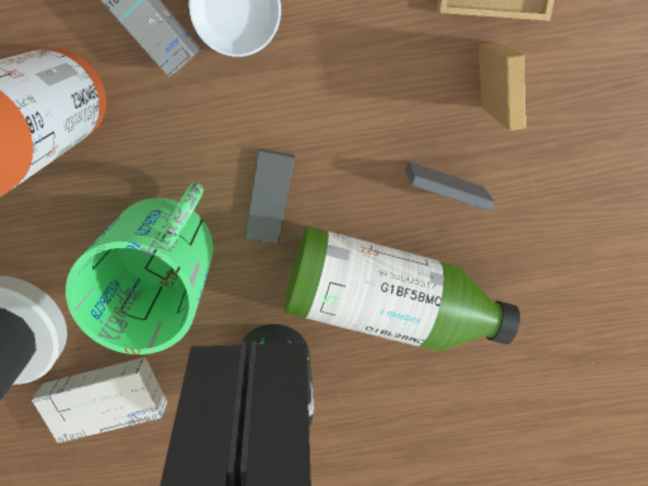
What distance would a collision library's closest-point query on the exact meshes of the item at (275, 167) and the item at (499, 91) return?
roughly 13.3 cm
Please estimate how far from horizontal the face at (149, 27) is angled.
roughly 0°
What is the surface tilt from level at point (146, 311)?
roughly 88°
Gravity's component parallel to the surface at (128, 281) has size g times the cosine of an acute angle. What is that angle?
roughly 2°
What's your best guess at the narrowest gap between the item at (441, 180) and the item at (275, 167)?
roughly 7.9 cm
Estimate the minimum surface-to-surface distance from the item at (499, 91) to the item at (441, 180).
roughly 5.1 cm
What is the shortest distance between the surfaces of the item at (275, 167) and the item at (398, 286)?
roughly 1.5 cm
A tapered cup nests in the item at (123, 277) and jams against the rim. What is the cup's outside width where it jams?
roughly 7.3 cm
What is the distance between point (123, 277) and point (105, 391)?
roughly 10.2 cm
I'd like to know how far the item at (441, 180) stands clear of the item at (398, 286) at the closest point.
roughly 4.8 cm
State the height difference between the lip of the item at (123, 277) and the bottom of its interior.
roughly 8.1 cm
